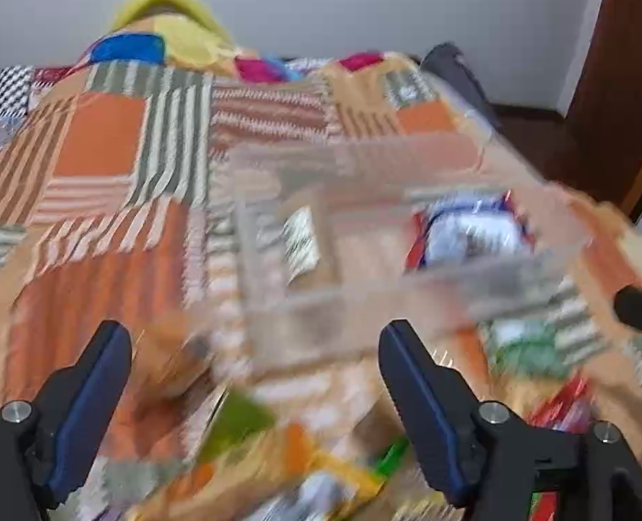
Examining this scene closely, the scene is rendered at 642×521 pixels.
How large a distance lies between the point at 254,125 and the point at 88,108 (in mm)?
260

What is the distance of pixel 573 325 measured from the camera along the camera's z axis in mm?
310

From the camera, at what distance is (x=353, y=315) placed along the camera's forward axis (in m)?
0.25

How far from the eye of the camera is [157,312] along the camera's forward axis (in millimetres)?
292

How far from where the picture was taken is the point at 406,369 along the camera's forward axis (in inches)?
3.83

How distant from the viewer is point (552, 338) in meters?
0.28

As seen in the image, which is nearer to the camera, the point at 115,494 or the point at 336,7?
the point at 115,494

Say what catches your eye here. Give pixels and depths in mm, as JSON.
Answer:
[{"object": "yellow-green packet", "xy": [312, 495], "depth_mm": 192}]

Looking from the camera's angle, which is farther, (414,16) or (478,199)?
(414,16)

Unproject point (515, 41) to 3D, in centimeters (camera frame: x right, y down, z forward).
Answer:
(99.6, -102.2, 171.9)

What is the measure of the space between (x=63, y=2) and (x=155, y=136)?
112.9cm

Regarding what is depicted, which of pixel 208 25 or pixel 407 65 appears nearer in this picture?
pixel 407 65

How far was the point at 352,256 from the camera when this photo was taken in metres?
0.34

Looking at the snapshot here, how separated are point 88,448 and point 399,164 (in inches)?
13.32

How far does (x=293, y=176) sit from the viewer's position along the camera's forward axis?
340 mm

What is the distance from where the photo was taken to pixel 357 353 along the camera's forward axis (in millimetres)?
281

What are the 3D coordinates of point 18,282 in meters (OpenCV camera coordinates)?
(-0.275, 0.028, 0.319)

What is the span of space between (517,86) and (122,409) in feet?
7.46
